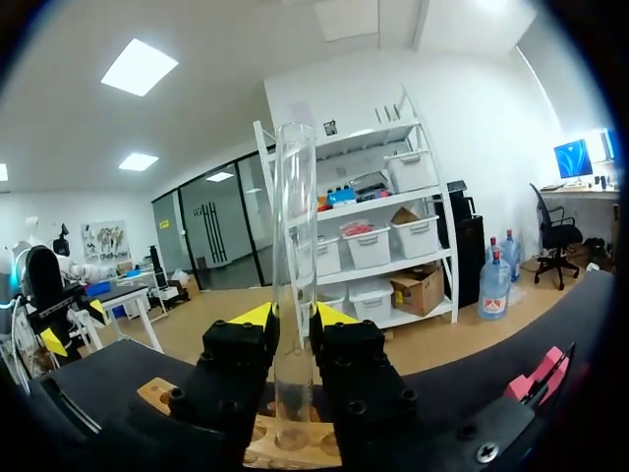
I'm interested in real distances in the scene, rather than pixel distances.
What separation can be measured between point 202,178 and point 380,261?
355.4 centimetres

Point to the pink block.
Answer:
(539, 375)

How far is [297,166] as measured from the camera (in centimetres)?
10.0

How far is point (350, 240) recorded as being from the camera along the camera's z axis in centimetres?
124.8

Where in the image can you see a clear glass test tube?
(292, 276)

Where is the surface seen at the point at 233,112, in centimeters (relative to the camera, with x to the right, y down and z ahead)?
(-95.0, -163.7, 248.4)

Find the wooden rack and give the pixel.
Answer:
(158, 394)

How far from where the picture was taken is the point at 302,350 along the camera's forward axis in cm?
8.9

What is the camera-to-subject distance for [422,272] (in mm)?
1261

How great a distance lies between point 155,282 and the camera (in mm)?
2721

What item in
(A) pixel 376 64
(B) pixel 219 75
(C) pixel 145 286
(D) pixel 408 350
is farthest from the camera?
(B) pixel 219 75

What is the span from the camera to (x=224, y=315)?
2.407 meters

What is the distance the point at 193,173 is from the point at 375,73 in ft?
11.826

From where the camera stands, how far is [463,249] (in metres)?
1.200

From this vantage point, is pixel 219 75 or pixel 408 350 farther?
pixel 219 75

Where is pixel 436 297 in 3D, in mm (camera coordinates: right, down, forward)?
(957, 483, 1181)

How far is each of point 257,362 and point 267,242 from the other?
3.377 metres

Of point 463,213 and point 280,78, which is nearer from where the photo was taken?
point 463,213

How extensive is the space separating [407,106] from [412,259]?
4.479ft

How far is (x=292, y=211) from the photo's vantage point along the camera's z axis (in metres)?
0.099
